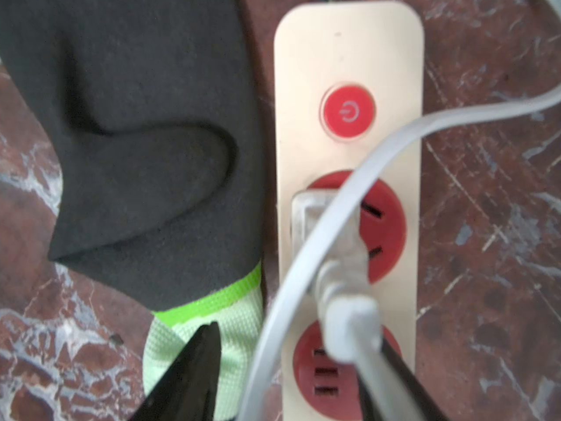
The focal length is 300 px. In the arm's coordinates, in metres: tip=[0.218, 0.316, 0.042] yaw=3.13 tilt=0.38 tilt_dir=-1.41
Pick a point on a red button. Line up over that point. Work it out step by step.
Red button: pixel (348, 111)
Spot straight below the gripper: (288, 325)
Error right in the picture ≈ 0.018 m
Error up in the picture ≈ 0.067 m
Picture right, in the arm's axes = (cos(yaw), sin(yaw)) = (cos(3.13), sin(3.13)) = (-1.000, 0.012)
Picture up, in the arm's axes = (-sin(yaw), cos(yaw)) = (-0.012, -1.000)
Move = error right · picture right + error up · picture up = 0.018 · (-1.000, 0.012) + 0.067 · (-0.012, -1.000) = (-0.019, -0.067) m
New position = tip + move = (0.218, 0.316) + (-0.019, -0.067) = (0.199, 0.249) m
Distance to move = √((-0.019)² + (-0.067)²) = 0.070 m
Lined up already (within 0.02 m)? 0.070 ≥ 0.02, so no
